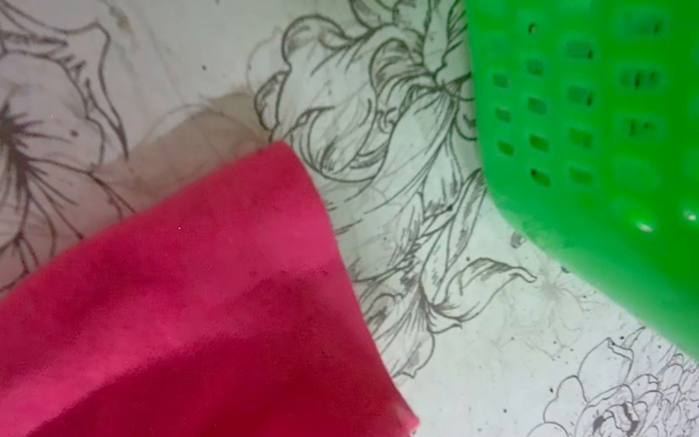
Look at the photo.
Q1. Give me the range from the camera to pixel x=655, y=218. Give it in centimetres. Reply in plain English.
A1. From the viewpoint of this photo, pixel x=655, y=218 is 8.6 cm away.

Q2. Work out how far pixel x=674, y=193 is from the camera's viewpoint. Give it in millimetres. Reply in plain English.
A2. From the viewpoint of this photo, pixel x=674, y=193 is 82 mm away.

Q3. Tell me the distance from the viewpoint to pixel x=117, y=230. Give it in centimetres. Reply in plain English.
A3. Pixel x=117, y=230 sits 9.4 cm from the camera.

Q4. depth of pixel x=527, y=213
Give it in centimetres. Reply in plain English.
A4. Looking through the camera, pixel x=527, y=213 is about 12.2 cm away.

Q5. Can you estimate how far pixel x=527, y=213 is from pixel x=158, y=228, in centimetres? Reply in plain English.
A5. Pixel x=158, y=228 and pixel x=527, y=213 are 8.5 cm apart.

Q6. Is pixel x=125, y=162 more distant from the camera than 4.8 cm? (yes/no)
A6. Yes.

